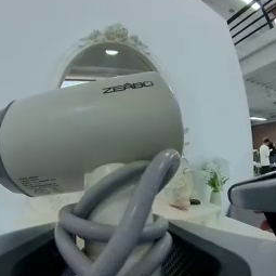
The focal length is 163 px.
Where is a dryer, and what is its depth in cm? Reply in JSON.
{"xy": [84, 134], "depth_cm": 9.5}
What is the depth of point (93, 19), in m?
0.624
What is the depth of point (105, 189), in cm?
8.8
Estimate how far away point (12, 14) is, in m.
0.555
